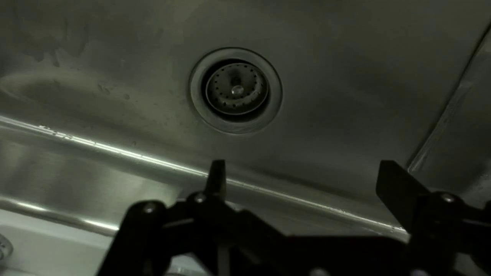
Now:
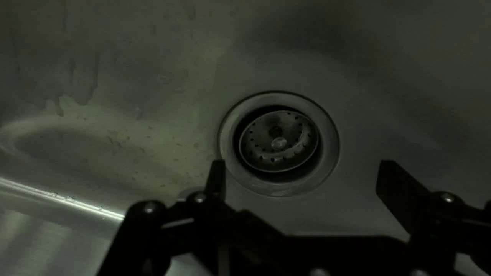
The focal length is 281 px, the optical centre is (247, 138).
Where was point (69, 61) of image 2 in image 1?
[63, 19]
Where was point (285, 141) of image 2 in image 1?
[243, 89]
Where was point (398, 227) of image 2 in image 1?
[329, 157]
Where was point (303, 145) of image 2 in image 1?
[258, 93]
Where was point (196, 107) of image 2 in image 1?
[170, 60]
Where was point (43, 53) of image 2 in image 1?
[40, 11]
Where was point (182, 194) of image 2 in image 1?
[161, 133]
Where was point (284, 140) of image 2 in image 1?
[241, 88]
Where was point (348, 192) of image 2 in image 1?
[290, 129]
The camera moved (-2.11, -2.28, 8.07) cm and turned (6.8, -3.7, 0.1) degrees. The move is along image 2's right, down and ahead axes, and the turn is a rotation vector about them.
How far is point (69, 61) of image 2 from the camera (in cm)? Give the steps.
In image 1: (63, 19)
Lens distortion: small
With the camera's turn undone = (63, 19) rotated by (-6.8, 3.7, -0.1) degrees = (94, 61)
Shift in x = 94 − 69 = 25 px
Pixels from centre = 94 − 247 = -153 px
Depth = (focal length × move right − pixels from centre × move ahead) / shift = (281 × (-2.11) − (-153) × 8.07) / 25 = (-592.91 − (-1234.71)) / 25 = 641.8 / 25 = 25.7 cm
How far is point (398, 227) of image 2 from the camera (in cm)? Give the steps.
In image 1: (329, 157)
Lens distortion: small
With the camera's turn undone = (329, 157) rotated by (-6.8, 3.7, -0.1) degrees = (351, 192)
Shift in x = 351 − 398 = -47 px
Pixels from centre = 351 − 247 = 104 px
Depth = (focal length × move right − pixels from centre × move ahead) / shift = (281 × (-2.11) − 104 × 8.07) / (-47) = (-592.91 − 839.28) / (-47) = -1432.19 / (-47) = 30.5 cm
